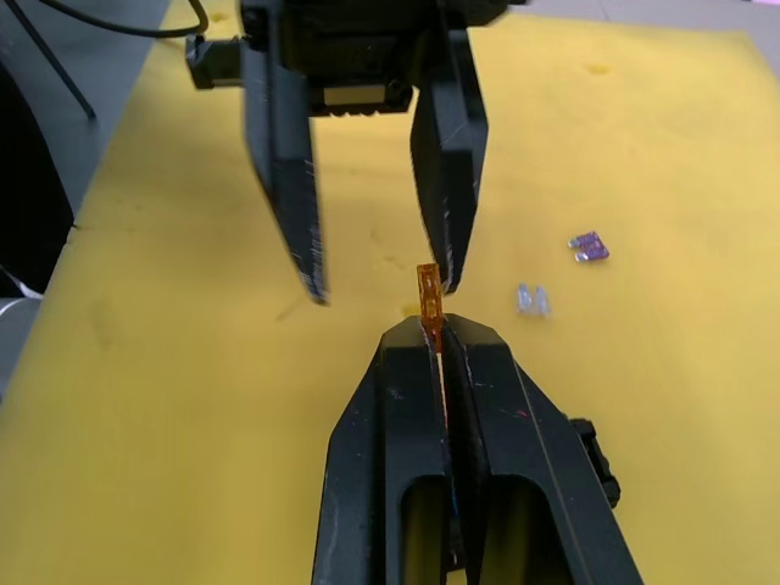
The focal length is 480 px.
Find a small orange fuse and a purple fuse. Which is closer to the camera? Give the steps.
Small orange fuse: pixel (427, 291), depth: about 10.0 cm
Purple fuse: pixel (588, 252), depth: about 28.0 cm
Comparison: 10.0 < 28.0
Answer: small orange fuse
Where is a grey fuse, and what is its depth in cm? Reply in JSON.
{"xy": [533, 299], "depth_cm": 25.9}
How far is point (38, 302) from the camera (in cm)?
23.5
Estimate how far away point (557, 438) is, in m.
0.07
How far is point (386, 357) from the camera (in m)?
0.07
